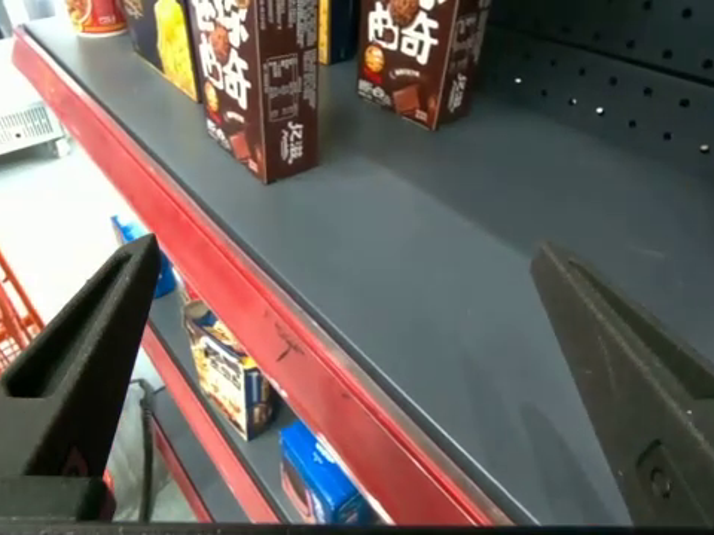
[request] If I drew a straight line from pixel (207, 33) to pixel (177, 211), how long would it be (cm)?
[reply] approximately 11.9 cm
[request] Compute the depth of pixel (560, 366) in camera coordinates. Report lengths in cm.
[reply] approximately 24.0 cm
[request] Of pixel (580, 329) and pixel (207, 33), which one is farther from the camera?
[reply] pixel (207, 33)
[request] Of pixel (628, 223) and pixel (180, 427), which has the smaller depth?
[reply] pixel (628, 223)
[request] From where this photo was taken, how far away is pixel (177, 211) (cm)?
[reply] approximately 32.4 cm
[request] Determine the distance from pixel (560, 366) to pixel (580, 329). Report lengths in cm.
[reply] approximately 14.8 cm
